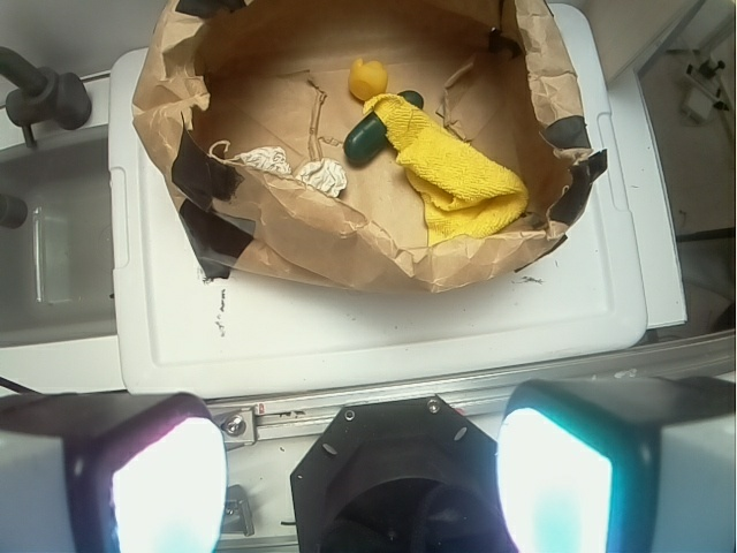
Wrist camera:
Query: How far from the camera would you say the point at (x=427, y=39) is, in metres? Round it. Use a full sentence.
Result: Looking through the camera, the point at (x=427, y=39) is about 0.30 m away.
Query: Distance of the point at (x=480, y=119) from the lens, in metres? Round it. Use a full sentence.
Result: Looking through the camera, the point at (x=480, y=119) is about 0.30 m away.
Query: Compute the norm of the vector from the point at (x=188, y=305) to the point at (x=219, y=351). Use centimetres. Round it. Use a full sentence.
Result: The real-world distance between the point at (x=188, y=305) and the point at (x=219, y=351) is approximately 4 cm.
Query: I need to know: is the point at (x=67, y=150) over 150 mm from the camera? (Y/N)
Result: Y
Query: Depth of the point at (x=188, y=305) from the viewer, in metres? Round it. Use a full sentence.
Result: The distance between the lens and the point at (x=188, y=305) is 0.30 m.
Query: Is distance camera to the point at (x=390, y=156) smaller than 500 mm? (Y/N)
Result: Y
